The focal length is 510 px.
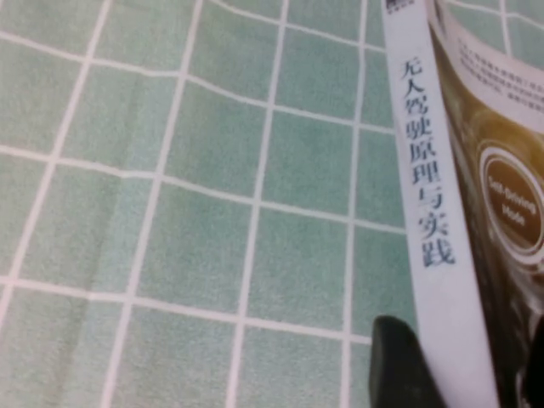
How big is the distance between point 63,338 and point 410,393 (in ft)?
0.467

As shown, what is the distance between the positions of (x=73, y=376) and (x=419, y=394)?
5.45 inches

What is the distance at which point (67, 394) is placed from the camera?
178mm

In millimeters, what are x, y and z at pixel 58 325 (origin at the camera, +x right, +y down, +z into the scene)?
(-75, 42, 187)

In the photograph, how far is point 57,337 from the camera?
0.185m

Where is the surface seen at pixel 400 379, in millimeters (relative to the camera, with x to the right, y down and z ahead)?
(22, 28, 85)

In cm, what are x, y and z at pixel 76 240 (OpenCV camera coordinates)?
(-7.4, 1.2, 20.2)

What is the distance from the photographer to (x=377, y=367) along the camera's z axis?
3.55 inches

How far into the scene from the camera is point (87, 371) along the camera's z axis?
0.182 metres

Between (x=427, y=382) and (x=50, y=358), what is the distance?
0.143 metres

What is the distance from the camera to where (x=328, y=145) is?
0.826ft

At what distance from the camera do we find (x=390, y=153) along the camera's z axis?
256 mm

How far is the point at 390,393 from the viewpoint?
0.081m

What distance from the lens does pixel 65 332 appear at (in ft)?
0.612

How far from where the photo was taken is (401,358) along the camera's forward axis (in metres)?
0.092
